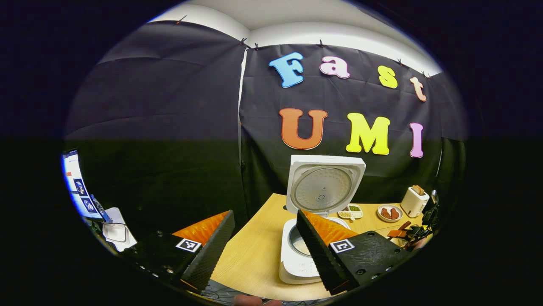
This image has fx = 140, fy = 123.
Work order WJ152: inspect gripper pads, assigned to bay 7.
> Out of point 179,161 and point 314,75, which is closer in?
Point 179,161.
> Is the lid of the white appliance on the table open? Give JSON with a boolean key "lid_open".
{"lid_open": true}
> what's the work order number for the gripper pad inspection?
The work order number is WJ152.
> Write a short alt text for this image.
Fisheye view of a two-jaw gripper facing a white appliance on a wooden table, with colorful letters on a black curtain behind.
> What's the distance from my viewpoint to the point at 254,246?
Approx. 37.7 centimeters.
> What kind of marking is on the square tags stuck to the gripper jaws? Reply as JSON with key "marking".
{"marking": "black and white fiducial-style pattern"}
